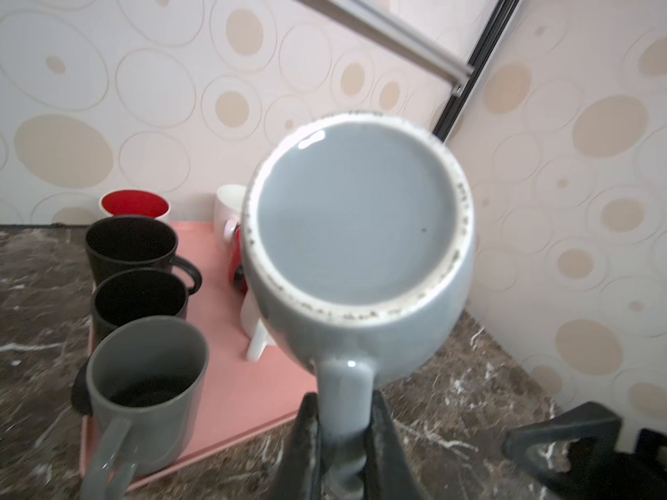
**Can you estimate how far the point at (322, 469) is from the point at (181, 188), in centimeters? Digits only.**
57.6

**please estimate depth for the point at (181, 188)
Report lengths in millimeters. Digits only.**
539

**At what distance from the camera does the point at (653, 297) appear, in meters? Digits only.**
0.476

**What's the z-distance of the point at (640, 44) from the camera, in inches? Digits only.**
18.6

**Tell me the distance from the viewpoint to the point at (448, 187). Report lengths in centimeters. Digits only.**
7.0

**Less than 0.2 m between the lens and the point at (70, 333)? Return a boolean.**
False

